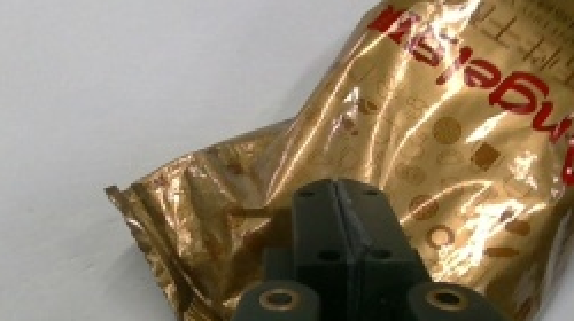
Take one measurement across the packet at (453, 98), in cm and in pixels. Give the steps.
True size ≈ 7.4 cm
Endpoints: (384, 0), (566, 257)
Apparent size = √((566 − 384)² + (257 − 0)²) = 315 px
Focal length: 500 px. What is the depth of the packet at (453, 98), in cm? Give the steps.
Depth = focal length × true size ÷ apparent size = 500 × 7.4 ÷ 315 = 11.7 cm
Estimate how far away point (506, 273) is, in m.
0.102
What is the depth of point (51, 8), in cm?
17.9
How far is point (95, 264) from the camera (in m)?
0.128
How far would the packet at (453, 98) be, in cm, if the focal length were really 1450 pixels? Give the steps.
Depth = focal length × true size ÷ apparent size = 1450 × 7.4 ÷ 315 = 34.1 cm
